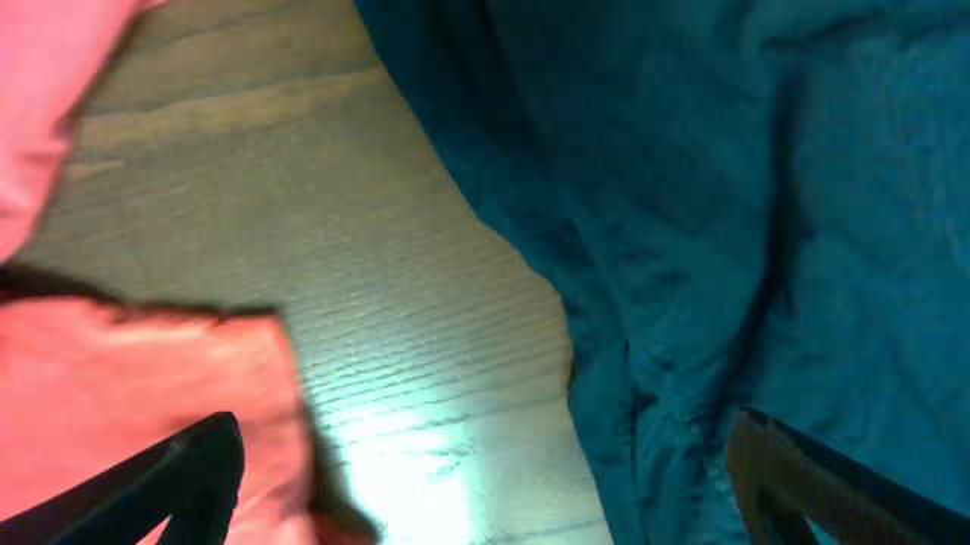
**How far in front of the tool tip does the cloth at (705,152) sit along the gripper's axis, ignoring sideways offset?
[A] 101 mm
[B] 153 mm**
[B]

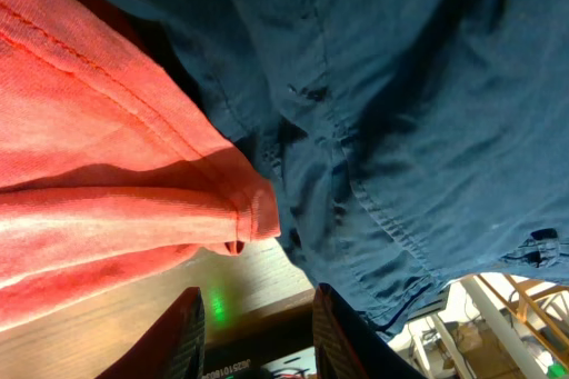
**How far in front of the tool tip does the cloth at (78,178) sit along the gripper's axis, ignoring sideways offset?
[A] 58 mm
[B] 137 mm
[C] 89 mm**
[A]

